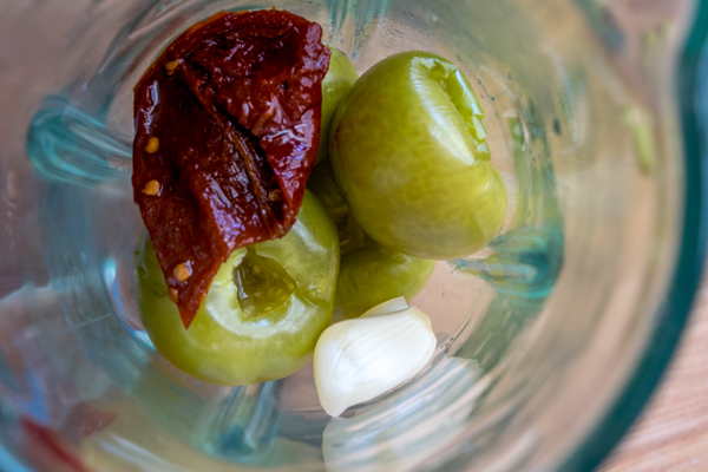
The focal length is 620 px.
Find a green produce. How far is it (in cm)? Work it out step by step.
Pixel: (417, 158)
Endpoints: (381, 61), (454, 257)
Apparent size = √((454 − 381)² + (257 − 61)²) = 209 px
Physical size ≈ 4.0 cm
Depth = focal length × physical size ÷ apparent size = 620 × 4.0 ÷ 209 = 11.9 cm
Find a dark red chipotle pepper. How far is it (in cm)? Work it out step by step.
Pixel: (227, 142)
Endpoints: (184, 323), (271, 10)
Apparent size = √((271 − 184)² + (323 − 10)²) = 325 px
Physical size ≈ 6.4 cm
Depth = focal length × physical size ÷ apparent size = 620 × 6.4 ÷ 325 = 12.2 cm
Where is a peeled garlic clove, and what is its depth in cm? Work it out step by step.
Pixel: (371, 356)
Endpoints: (316, 386), (430, 323)
Apparent size = √((430 − 316)² + (386 − 323)²) = 130 px
Physical size ≈ 2.9 cm
Depth = focal length × physical size ÷ apparent size = 620 × 2.9 ÷ 130 = 13.8 cm
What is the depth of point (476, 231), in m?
0.13
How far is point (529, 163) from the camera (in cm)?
14.7
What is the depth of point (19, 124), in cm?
12.5
